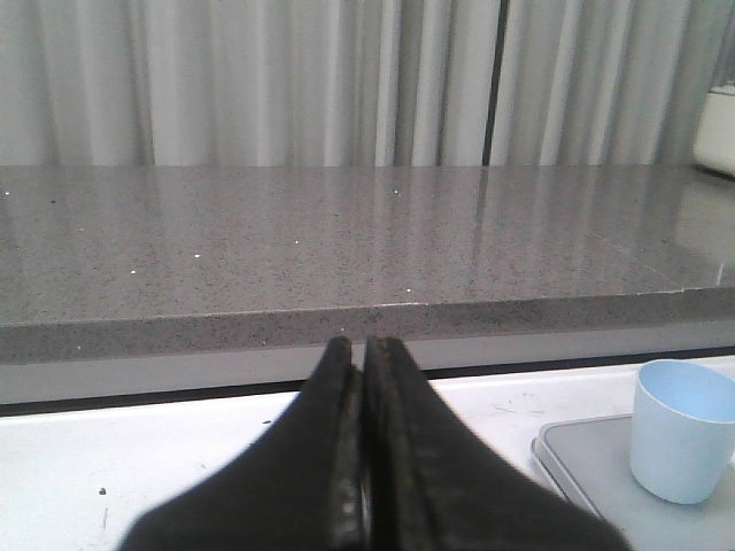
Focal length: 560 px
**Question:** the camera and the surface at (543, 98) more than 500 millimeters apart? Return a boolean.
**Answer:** true

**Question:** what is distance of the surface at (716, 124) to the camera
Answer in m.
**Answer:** 1.158 meters

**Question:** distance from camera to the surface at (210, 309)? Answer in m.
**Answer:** 0.548 meters

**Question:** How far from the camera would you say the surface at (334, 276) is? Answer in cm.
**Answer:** 62.9 centimeters

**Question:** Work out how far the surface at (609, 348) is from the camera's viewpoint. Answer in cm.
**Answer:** 65.4 centimeters

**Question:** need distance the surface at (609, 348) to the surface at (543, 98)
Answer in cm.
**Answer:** 69.8 centimeters

